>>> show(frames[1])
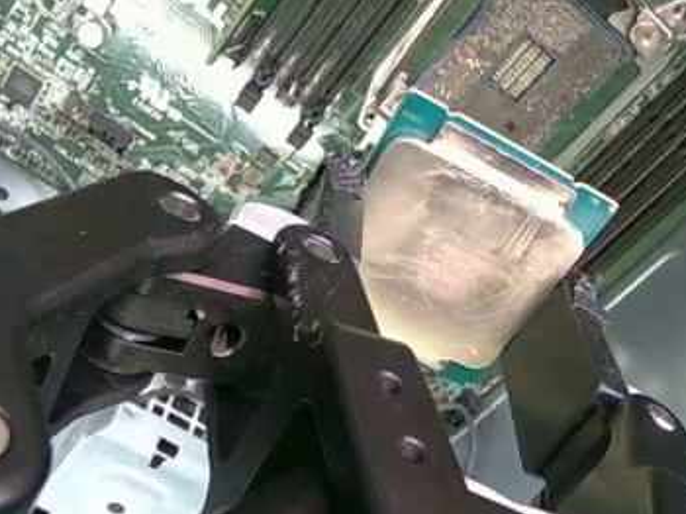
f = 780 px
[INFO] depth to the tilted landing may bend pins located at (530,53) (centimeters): 26.2
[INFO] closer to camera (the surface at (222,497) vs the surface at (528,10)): surface at (222,497)
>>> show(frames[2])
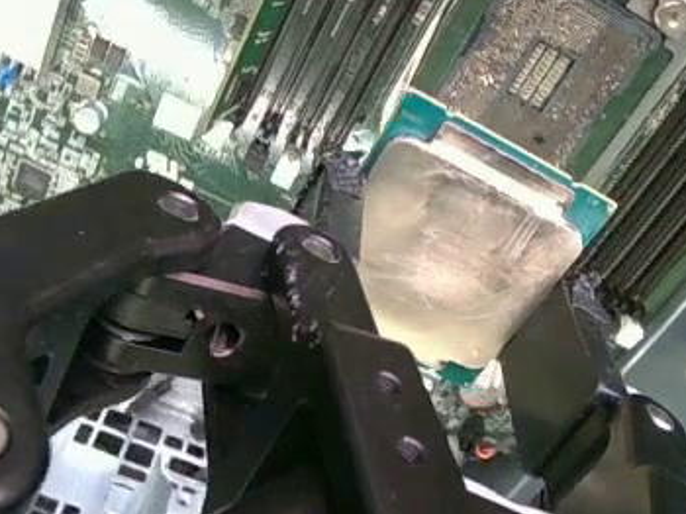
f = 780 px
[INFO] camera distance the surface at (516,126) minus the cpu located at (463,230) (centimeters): 10.8
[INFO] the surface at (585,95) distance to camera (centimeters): 24.3
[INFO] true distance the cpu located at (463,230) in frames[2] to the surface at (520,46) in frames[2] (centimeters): 11.6
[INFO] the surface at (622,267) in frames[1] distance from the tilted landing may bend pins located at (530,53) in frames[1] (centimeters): 9.5
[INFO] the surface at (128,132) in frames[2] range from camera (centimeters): 26.3
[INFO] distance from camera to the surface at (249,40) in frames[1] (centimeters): 26.4
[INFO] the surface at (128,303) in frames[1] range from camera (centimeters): 10.0
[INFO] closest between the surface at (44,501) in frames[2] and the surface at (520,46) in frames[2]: surface at (520,46) in frames[2]
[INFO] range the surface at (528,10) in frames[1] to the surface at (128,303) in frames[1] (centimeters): 19.6
